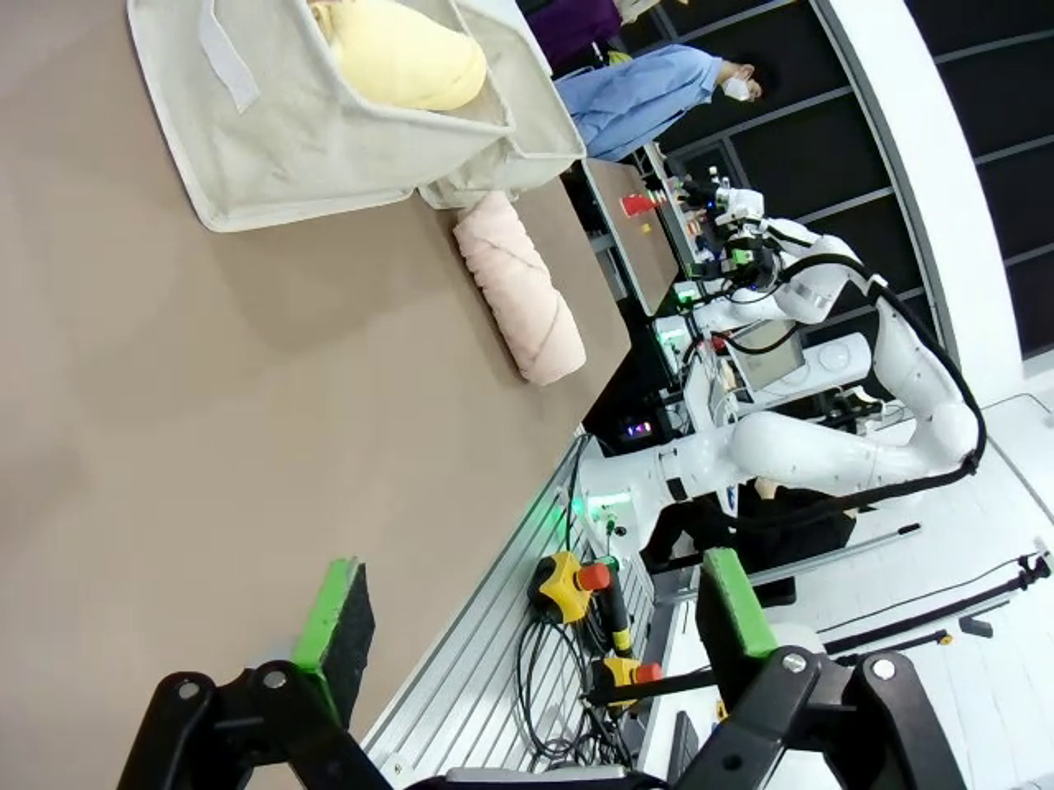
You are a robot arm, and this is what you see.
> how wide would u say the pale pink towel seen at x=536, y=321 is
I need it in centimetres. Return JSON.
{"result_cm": 7.2}
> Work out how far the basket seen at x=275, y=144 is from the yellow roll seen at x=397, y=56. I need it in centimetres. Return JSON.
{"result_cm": 14.4}
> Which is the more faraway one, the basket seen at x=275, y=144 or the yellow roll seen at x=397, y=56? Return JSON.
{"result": "yellow roll"}
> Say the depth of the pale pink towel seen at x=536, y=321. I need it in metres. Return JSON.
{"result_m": 0.629}
